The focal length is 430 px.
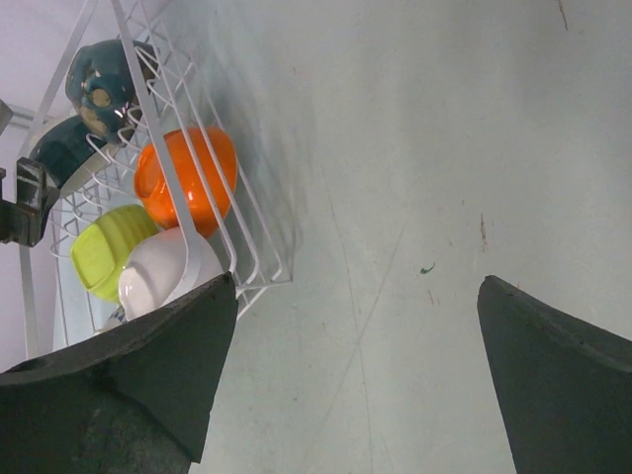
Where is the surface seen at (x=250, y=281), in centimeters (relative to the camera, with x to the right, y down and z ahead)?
(-5.9, 4.1, 40.1)

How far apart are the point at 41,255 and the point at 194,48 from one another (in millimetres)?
539

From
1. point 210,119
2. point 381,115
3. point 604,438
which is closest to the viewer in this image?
point 604,438

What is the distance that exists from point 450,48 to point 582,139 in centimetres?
11.8

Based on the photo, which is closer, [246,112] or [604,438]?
[604,438]

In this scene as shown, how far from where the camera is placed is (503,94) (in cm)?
26.3

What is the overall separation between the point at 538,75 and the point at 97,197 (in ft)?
2.213

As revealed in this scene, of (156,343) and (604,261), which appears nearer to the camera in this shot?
(156,343)

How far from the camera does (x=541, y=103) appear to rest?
0.806ft

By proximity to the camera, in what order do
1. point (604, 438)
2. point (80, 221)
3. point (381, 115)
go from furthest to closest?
point (80, 221) → point (381, 115) → point (604, 438)

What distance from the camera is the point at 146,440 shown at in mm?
90

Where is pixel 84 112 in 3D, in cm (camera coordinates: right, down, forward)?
(-23.8, -12.9, 46.5)

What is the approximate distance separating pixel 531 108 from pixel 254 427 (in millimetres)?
343

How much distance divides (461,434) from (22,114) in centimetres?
97.3

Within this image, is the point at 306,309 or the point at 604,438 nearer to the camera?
the point at 604,438

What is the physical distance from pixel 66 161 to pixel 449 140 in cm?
39.5

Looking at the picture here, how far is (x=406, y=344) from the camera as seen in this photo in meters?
0.292

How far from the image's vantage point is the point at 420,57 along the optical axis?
31.3cm

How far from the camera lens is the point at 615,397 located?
2.57 inches

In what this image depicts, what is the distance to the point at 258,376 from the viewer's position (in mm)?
396

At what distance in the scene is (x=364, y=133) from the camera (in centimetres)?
34.3

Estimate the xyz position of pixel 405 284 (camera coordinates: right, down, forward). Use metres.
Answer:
(0.064, 0.034, 0.298)

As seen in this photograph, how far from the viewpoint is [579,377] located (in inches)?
3.03
